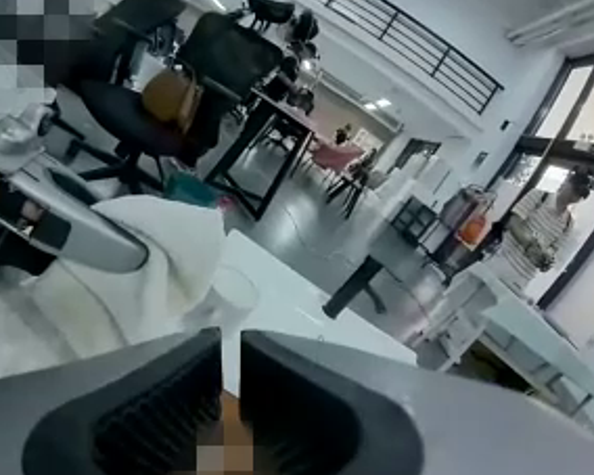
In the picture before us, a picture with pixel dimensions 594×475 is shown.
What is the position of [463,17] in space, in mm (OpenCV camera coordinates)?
(3832, -4459, 5603)

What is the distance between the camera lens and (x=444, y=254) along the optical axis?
576.1cm

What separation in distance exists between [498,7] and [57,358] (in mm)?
8572

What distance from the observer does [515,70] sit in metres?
5.769

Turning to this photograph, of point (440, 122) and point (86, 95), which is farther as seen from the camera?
point (440, 122)

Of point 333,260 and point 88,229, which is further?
point 333,260

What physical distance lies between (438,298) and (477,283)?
2582 millimetres

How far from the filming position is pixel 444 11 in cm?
559.0

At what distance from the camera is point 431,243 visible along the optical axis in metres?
6.070

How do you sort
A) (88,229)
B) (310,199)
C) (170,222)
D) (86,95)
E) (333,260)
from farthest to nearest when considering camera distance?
(310,199)
(333,260)
(86,95)
(170,222)
(88,229)

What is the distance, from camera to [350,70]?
6504 mm

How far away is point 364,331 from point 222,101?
42.01 inches

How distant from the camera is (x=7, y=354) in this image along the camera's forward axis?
82.6cm

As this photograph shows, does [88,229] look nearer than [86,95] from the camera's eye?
Yes

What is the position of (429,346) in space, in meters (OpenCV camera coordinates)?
(1.243, 1.030, 2.970)

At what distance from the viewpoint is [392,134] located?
7394 mm

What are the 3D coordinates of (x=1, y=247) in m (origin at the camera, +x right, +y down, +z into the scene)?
(-0.199, 0.018, 0.162)

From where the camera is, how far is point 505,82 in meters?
5.983

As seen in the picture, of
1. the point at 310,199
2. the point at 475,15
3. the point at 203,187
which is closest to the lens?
the point at 203,187

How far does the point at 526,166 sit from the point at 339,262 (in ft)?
13.212

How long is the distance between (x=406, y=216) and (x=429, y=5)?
4578mm

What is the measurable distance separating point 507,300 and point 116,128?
80.89 inches

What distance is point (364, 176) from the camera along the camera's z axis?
4798mm
